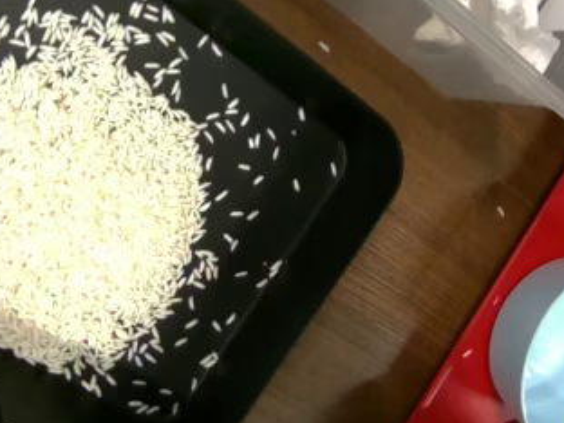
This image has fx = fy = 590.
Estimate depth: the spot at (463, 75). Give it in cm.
25.4
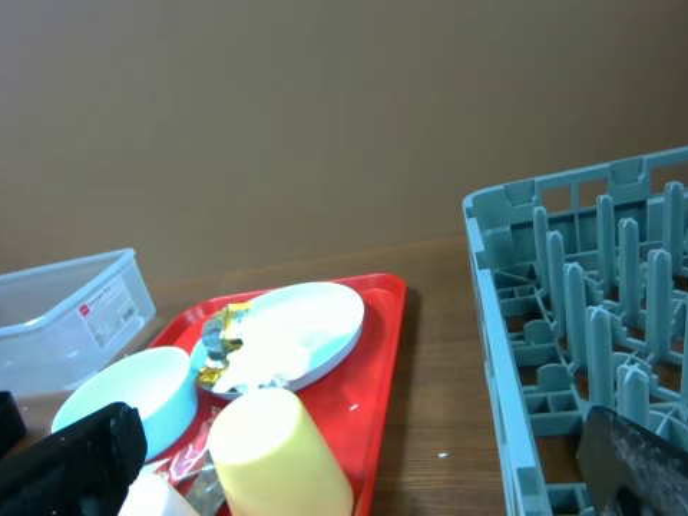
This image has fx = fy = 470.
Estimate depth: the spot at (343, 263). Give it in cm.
63.8
